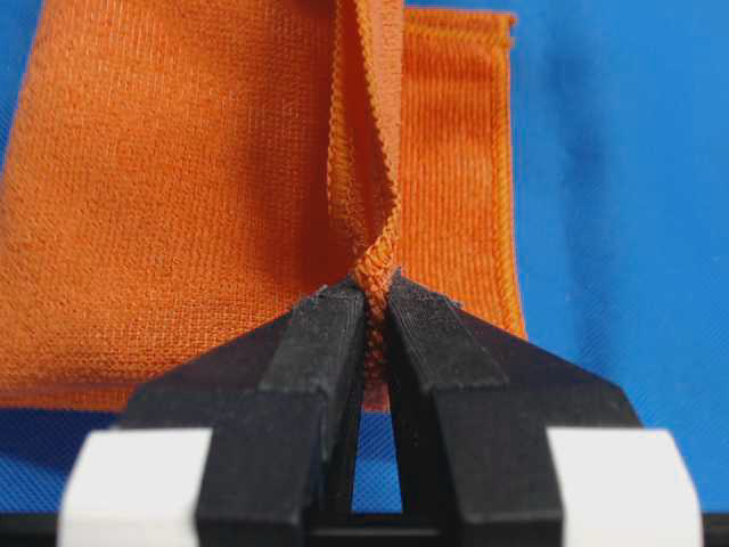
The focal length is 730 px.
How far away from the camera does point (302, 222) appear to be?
191 mm

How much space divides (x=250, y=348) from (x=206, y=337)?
0.084 m

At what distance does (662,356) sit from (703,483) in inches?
1.44

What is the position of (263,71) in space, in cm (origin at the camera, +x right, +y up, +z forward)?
(-2.4, 5.5, 20.1)

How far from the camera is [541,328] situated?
209 mm

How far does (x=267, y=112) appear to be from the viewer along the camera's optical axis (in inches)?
7.80

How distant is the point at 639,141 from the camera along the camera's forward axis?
23.3 cm

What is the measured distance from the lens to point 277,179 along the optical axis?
0.635 ft

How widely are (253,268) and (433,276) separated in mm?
50

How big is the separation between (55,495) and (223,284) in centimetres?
6.7

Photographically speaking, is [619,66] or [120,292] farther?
[619,66]

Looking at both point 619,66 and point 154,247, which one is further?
point 619,66

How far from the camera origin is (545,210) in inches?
8.71

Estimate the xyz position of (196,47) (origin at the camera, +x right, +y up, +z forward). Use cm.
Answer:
(-4.3, 6.2, 20.2)

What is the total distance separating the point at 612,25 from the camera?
9.69 inches

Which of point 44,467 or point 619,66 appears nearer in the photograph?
point 44,467

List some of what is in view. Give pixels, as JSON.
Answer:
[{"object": "pinched hem", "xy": [373, 275]}]

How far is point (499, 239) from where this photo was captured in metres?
0.207
